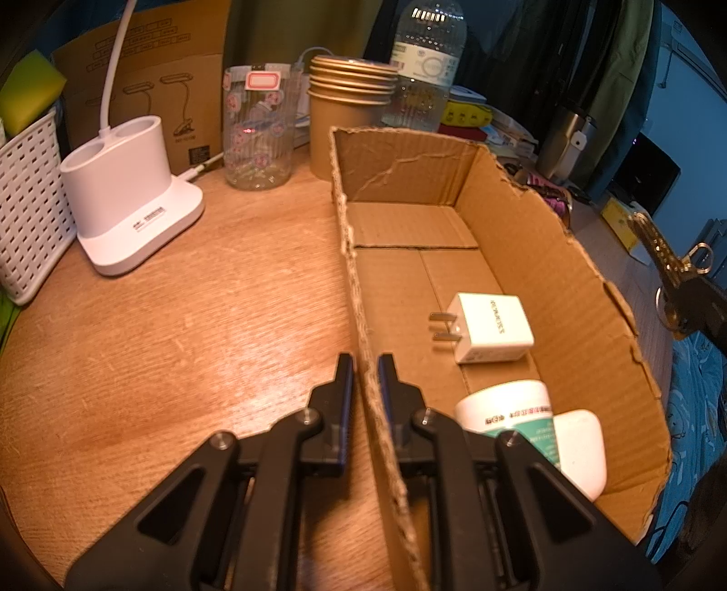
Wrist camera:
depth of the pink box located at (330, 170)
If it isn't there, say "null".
null
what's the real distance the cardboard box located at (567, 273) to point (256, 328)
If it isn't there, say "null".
17.4 centimetres
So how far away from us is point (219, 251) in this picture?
16.4 centimetres
